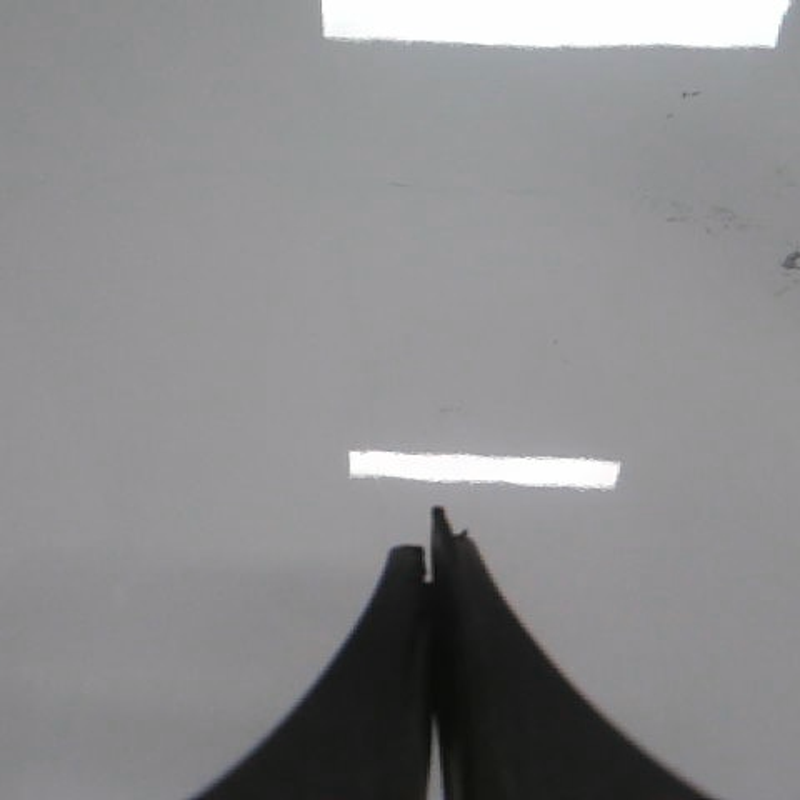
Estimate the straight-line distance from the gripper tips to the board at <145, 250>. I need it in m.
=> 0.276m
